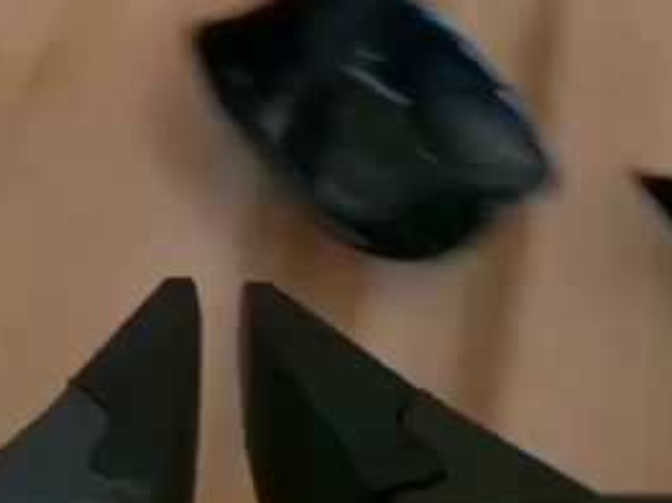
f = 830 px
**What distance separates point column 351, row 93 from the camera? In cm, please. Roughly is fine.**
about 24 centimeters

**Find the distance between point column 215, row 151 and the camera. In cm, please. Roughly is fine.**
about 24 centimeters

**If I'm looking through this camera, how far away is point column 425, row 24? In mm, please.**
about 250 millimeters

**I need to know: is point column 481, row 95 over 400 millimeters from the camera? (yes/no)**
no

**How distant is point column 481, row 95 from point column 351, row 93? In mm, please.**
about 40 millimeters

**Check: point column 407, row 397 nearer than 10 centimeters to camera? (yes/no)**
yes

